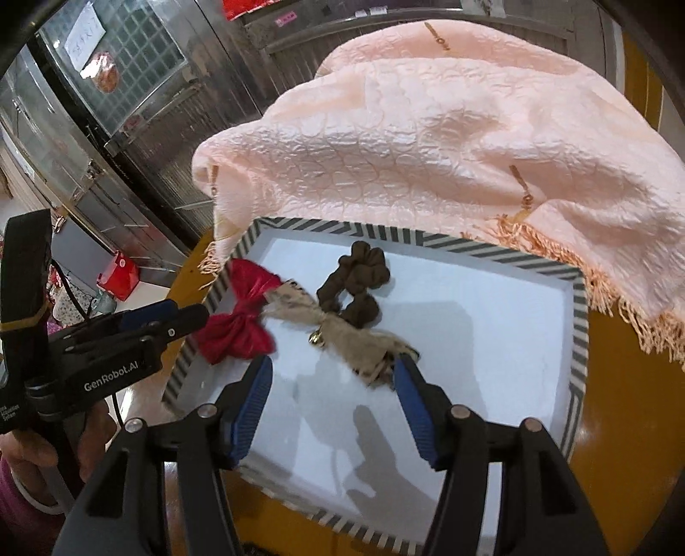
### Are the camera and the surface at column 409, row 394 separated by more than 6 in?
nope

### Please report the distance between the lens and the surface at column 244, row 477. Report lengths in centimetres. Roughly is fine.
Somewhere near 15 cm.

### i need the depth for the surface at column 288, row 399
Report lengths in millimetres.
Its depth is about 205 mm.

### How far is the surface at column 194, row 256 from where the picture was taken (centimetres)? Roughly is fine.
It's roughly 37 cm from the lens.

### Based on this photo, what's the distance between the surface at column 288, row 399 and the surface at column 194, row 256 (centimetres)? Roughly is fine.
Approximately 28 cm.

